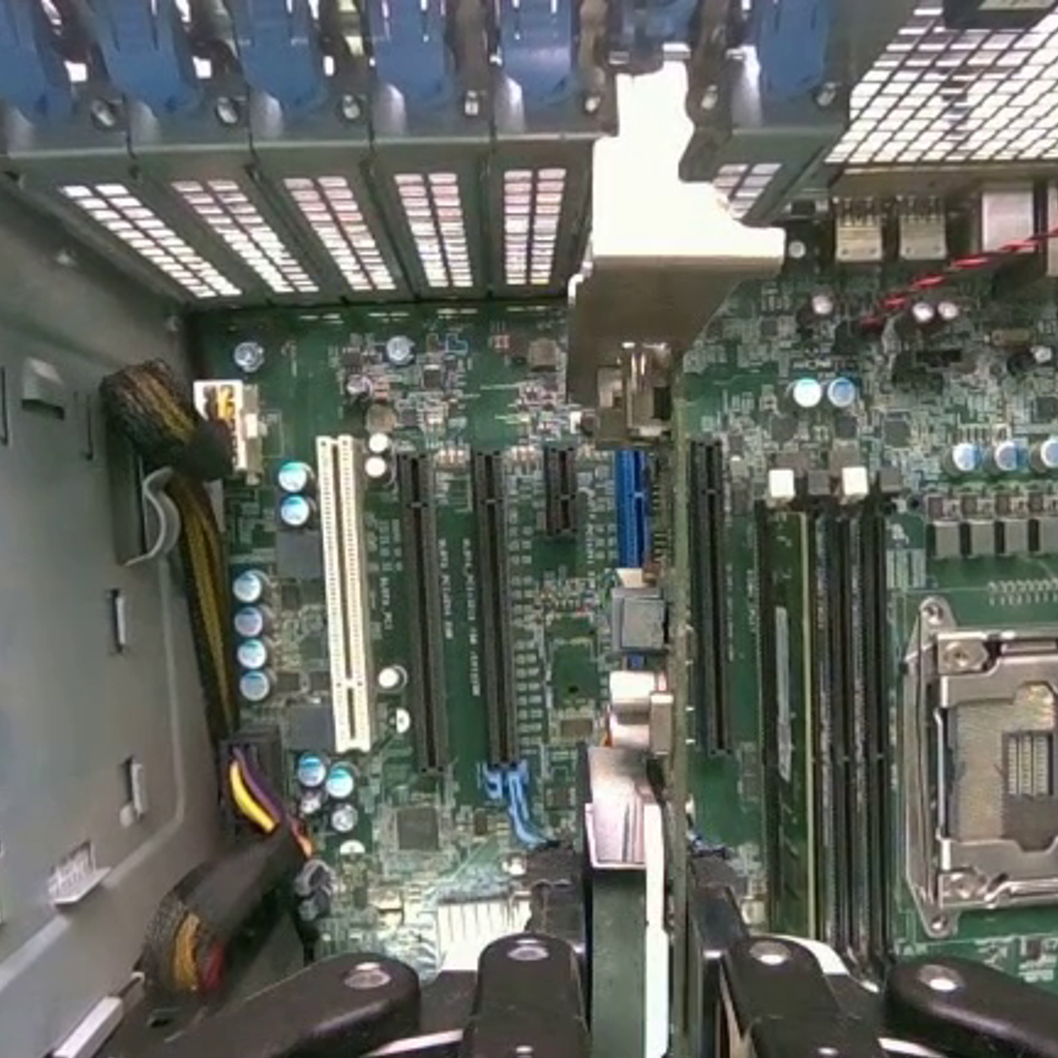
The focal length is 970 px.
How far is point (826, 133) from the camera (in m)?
0.168
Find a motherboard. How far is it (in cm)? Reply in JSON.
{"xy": [914, 525], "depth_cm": 28.0}
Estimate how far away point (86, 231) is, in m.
0.193
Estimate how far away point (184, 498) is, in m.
0.239
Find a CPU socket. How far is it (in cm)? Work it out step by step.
Pixel: (1024, 723)
Edge pixels: (1021, 629), (1032, 903)
Apparent size = √((1032 - 1021)² + (903 - 629)²) = 274 px
Physical size ≈ 8.2 cm
Distance from the camera = focal length · physical size / apparent size = 970 · 8.2 / 274 = 29.0 cm
